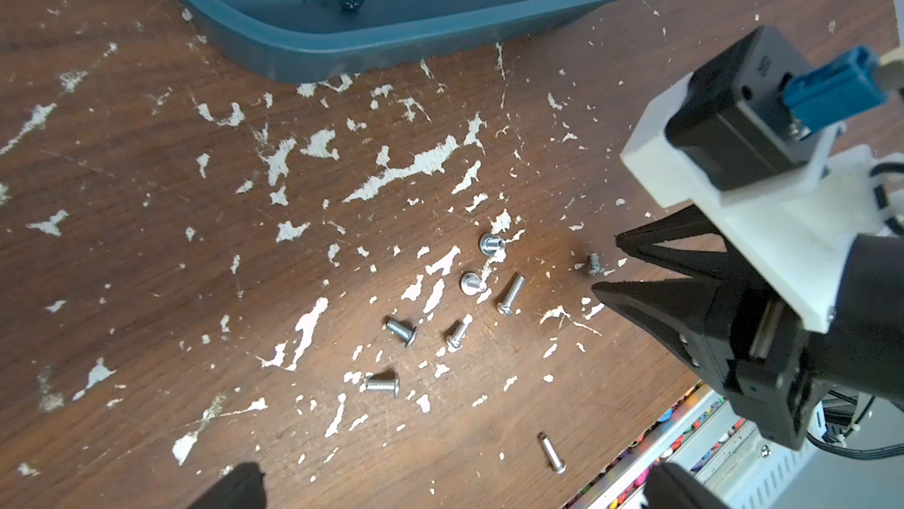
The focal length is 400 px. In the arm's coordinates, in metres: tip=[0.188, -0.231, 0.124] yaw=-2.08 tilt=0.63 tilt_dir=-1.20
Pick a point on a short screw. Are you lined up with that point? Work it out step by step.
Short screw: pixel (407, 333)
Spot straight below the gripper: (354, 369)
Gap right in the picture ≈ 0.025 m
Gap up in the picture ≈ 0.016 m
Picture right, in the arm's axes = (cos(yaw), sin(yaw)) = (cos(-2.08), sin(-2.08)) = (-0.487, -0.873)
Picture up, in the arm's axes = (-sin(yaw), cos(yaw)) = (0.873, -0.487)
Move = gap right × picture right + gap up × picture up = 0.025 × (-0.487, -0.873) + 0.016 × (0.873, -0.487) = (0.002, -0.030) m
Goal = tip + move = (0.188, -0.231) + (0.002, -0.030) = (0.190, -0.261) m
Length of the move = √(0.002² + (-0.030)²) = 0.030 m
Lined up (within 0.02 m)? 0.030 ≥ 0.02, so no
